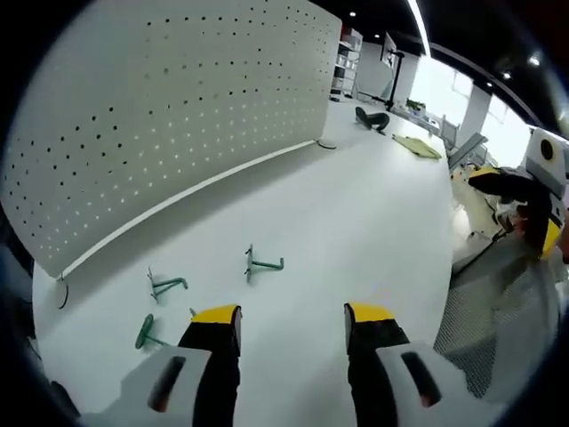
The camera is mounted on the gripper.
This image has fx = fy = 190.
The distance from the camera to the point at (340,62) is 301.1 centimeters.
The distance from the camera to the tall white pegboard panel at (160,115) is 17.5 centimeters.
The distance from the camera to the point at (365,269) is 22.0 centimeters.
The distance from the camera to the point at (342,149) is 48.0 centimeters.
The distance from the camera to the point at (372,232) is 26.8 centimeters.
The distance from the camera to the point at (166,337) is 13.2 centimeters.
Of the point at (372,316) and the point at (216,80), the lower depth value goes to the point at (372,316).
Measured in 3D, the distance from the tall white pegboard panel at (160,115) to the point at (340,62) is 455.3 centimeters.
